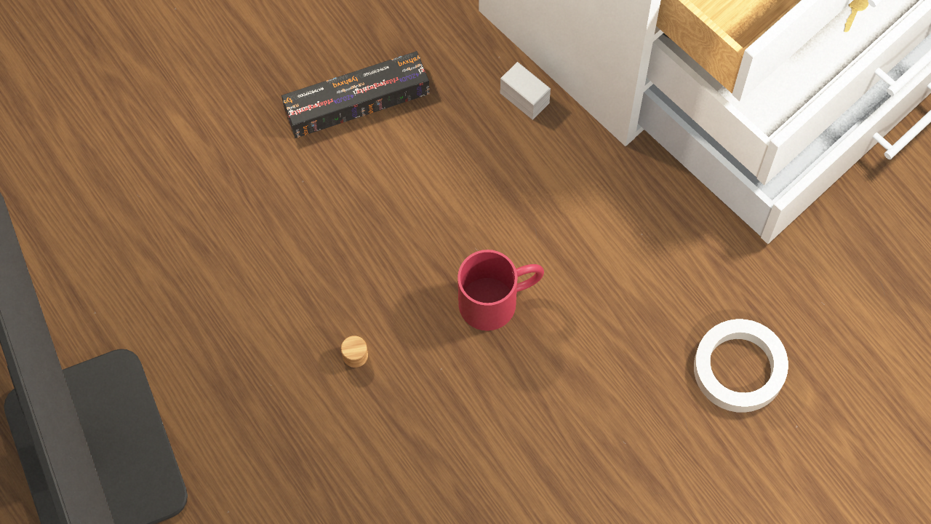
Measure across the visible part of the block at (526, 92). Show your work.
Actual size ≈ 6.6 cm
Edge pixels: (504, 74), (545, 107)
Size in the image = √((545 - 504)² + (107 - 74)²) = 53 px
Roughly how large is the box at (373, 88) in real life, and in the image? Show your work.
Actual size ≈ 18.2 cm
Edge pixels: (287, 116), (424, 72)
Size in the image = √((424 - 287)² + (116 - 72)²) = 144 px
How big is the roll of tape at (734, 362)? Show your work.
Actual size ≈ 10.9 cm
Edge pixels: (699, 344), (781, 386)
Size in the image = √((781 - 699)² + (386 - 344)²) = 92 px
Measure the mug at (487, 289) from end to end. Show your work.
Actual size ≈ 9.1 cm
Edge pixels: (464, 320), (509, 260)
Size in the image = √((509 - 464)² + (320 - 260)²) = 75 px
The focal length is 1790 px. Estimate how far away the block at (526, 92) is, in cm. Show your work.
Depth = focal length × actual size / size in the image = 1790 × 6.6 / 53 = 222.9 cm
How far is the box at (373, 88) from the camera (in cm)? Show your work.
Depth = focal length × actual size / size in the image = 1790 × 18.2 / 144 = 226.2 cm
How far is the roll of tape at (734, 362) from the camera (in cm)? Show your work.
Depth = focal length × actual size / size in the image = 1790 × 10.9 / 92 = 212.1 cm
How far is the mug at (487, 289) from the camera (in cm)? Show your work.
Depth = focal length × actual size / size in the image = 1790 × 9.1 / 75 = 217.2 cm
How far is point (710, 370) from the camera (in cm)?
213.5
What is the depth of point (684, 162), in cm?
223.3
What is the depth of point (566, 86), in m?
2.289
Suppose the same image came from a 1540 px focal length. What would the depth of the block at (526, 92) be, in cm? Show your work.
Depth = focal length × actual size / size in the image = 1540 × 6.6 / 53 = 191.8 cm
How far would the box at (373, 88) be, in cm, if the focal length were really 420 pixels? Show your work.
Depth = focal length × actual size / size in the image = 420 × 18.2 / 144 = 53.1 cm
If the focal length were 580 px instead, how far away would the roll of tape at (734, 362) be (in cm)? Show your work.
Depth = focal length × actual size / size in the image = 580 × 10.9 / 92 = 68.7 cm
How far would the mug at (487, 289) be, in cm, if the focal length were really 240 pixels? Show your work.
Depth = focal length × actual size / size in the image = 240 × 9.1 / 75 = 29.1 cm
